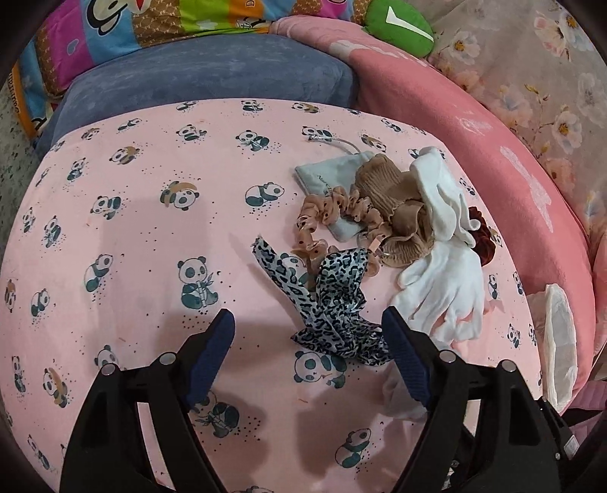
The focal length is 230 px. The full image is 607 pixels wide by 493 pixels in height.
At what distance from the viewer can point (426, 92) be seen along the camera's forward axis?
14.74 inches

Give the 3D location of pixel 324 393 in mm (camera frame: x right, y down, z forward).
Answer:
(10, 89, 123)

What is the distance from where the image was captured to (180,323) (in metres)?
0.121

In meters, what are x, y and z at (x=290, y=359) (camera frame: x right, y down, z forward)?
(-0.011, 0.067, 0.129)

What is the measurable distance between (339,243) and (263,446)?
151 millimetres

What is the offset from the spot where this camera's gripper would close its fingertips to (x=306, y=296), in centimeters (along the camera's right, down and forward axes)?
(-0.1, -0.8, -0.3)

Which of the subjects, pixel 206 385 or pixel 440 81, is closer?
pixel 206 385

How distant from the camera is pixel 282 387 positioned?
0.120 meters

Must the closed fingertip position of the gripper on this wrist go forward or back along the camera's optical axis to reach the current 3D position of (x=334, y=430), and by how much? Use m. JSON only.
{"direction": "back", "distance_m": 0.018}

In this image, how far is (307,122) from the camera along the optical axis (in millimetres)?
245

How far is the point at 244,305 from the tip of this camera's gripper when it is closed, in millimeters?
40

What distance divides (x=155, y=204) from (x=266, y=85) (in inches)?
14.22

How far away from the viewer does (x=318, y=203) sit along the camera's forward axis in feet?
0.548

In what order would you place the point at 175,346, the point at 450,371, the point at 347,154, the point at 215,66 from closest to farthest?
the point at 450,371 < the point at 175,346 < the point at 347,154 < the point at 215,66

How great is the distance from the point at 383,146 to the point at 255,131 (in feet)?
0.511

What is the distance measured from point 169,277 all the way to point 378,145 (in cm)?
26.3

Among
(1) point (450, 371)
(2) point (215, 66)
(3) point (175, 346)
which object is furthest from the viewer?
(2) point (215, 66)

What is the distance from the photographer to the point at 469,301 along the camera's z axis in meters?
0.151

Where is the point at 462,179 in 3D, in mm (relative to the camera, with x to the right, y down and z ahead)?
(239, -107, 295)

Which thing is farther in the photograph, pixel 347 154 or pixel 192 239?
pixel 347 154

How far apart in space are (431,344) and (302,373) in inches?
3.17

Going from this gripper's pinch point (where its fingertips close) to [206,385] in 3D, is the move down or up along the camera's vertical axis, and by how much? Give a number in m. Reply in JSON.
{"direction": "down", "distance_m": 0.017}

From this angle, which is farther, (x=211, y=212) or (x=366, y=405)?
(x=211, y=212)

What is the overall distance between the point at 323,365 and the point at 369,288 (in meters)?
0.064

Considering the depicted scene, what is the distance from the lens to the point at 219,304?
0.133 meters

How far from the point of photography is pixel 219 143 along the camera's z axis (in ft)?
0.649

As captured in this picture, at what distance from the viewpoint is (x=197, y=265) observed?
0.141 meters
